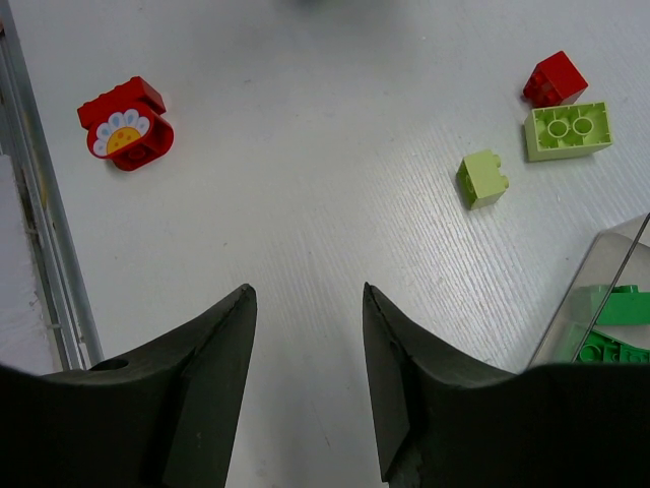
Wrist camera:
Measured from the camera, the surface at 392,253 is 302 mm away.
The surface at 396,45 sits 327 mm from the camera.
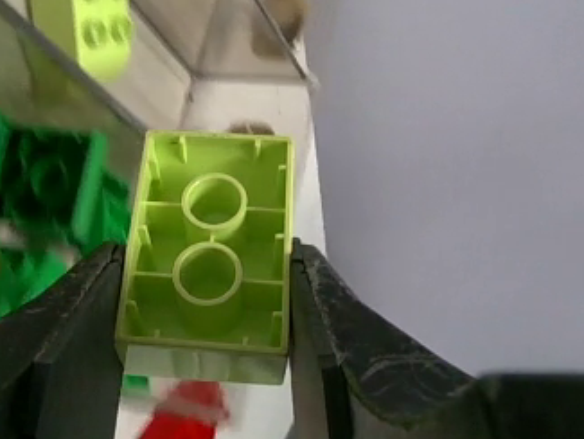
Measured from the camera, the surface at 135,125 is 206 mm away.
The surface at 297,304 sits 115 mm from the camera.
